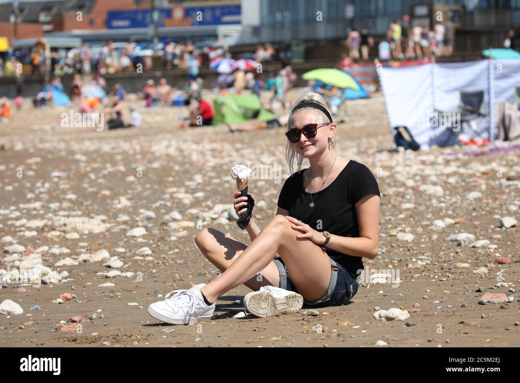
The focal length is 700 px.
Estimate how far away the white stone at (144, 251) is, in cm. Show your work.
Endpoints: (135, 252), (152, 252)
Actual span: about 16.3 cm
Span in the image = 152 - 135 = 17 px
Depth = focal length * actual span / span in the image = 700 * 16.3 / 17 = 671.2 cm
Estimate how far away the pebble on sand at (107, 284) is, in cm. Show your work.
Endpoints: (97, 286), (114, 285)
Actual span: about 14.1 cm
Span in the image = sqrt((114 - 97)^2 + (286 - 285)^2) = 17 px
Depth = focal length * actual span / span in the image = 700 * 14.1 / 17 = 580.6 cm
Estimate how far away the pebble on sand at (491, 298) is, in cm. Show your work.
Endpoints: (478, 300), (507, 298)
Actual span: about 19.0 cm
Span in the image = sqrt((507 - 478)^2 + (300 - 298)^2) = 29 px
Depth = focal length * actual span / span in the image = 700 * 19.0 / 29 = 458.6 cm
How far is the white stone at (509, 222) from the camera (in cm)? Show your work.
Endpoints: (499, 222), (517, 222)
Actual span: about 18.5 cm
Span in the image = 517 - 499 = 18 px
Depth = focal length * actual span / span in the image = 700 * 18.5 / 18 = 719.4 cm
